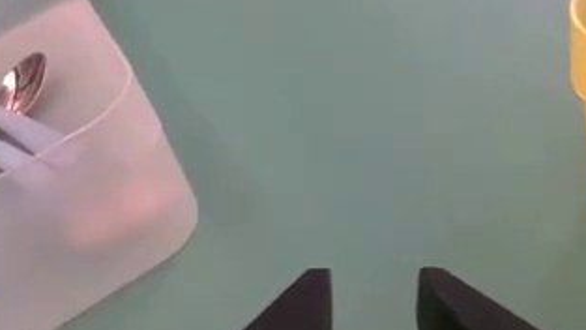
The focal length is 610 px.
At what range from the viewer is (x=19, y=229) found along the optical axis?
18.0 centimetres

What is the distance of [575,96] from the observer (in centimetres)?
20.0

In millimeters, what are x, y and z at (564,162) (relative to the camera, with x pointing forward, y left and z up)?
(182, -84, 1)

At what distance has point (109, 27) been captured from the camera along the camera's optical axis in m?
0.336

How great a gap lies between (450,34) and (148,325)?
0.511 feet

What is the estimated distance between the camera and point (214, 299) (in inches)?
7.52

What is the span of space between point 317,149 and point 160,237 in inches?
2.48

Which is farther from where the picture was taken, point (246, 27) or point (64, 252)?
point (246, 27)

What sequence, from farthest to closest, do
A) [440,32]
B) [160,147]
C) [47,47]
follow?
[47,47]
[440,32]
[160,147]

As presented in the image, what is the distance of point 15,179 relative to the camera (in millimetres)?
171

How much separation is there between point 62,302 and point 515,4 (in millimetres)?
201

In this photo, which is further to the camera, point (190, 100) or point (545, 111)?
point (190, 100)

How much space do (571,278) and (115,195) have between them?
13.4 centimetres

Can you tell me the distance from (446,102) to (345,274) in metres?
0.076

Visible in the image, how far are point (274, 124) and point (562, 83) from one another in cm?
10.5

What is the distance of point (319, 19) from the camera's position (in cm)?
27.7

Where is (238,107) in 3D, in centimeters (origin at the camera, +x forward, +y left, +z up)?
(25.3, 2.2, 2.3)

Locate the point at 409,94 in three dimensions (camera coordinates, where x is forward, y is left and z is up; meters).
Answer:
(0.225, -0.043, 0.026)

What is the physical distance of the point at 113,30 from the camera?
0.332m

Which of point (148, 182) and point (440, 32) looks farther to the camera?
point (440, 32)

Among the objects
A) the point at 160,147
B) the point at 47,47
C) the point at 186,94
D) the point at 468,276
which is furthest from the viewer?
the point at 47,47

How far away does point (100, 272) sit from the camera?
20.4 centimetres

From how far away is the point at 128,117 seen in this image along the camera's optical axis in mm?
177
